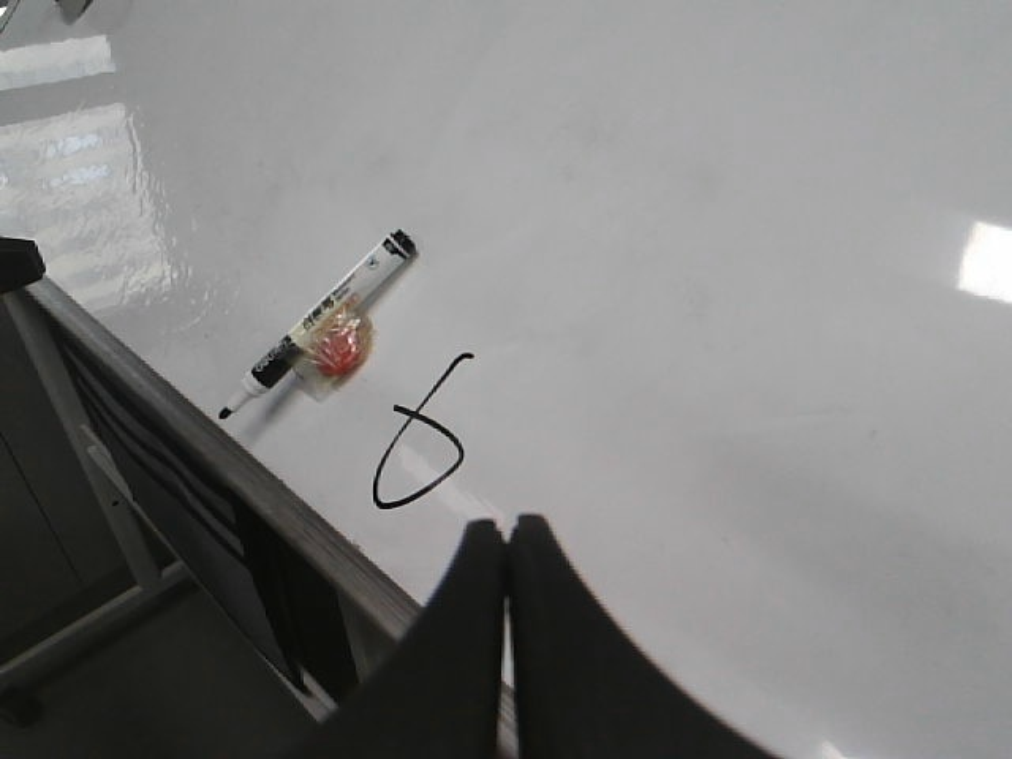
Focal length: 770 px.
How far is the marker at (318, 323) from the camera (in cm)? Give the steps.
Real size ≈ 14.0 cm
Opposite edges: (221, 418), (409, 237)
Apparent size = √((409 - 221)² + (418 - 237)²) = 261 px
Distance from the camera = focal length · real size / apparent size = 770 · 14.0 / 261 = 41.3 cm
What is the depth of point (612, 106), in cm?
37.4
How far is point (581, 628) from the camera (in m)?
0.081
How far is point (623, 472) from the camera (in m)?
0.313
